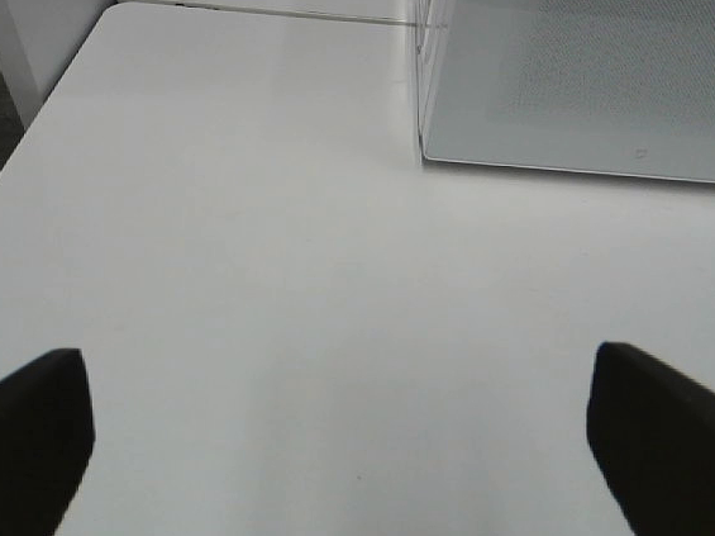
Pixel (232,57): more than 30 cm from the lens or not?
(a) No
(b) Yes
(b) Yes
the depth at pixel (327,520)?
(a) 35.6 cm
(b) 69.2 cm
(a) 35.6 cm
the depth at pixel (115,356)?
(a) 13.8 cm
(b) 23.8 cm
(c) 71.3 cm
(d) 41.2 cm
(d) 41.2 cm
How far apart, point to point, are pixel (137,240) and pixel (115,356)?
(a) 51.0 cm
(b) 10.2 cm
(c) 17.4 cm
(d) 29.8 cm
(b) 10.2 cm
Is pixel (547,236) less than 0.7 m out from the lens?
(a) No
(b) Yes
(b) Yes
